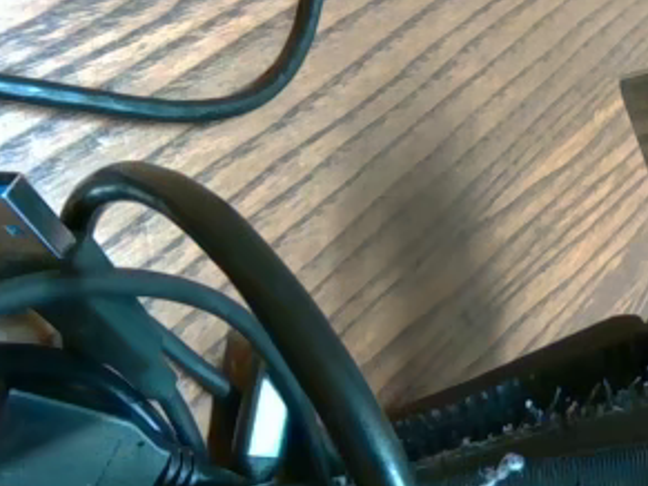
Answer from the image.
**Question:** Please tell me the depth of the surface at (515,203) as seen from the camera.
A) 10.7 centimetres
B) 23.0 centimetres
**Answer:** B

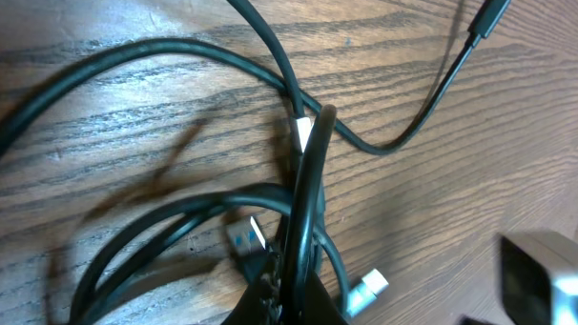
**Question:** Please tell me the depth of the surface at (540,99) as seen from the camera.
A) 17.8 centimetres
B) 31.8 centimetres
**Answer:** B

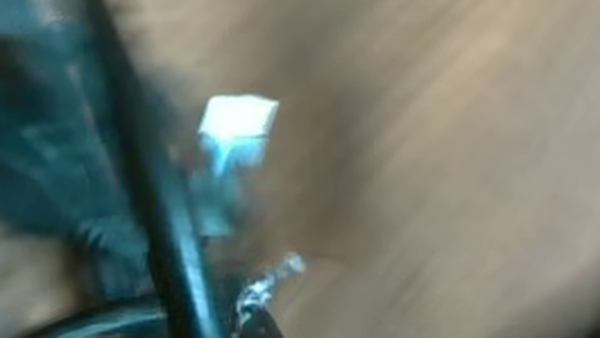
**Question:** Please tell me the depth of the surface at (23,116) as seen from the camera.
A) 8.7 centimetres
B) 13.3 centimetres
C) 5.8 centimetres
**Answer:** B

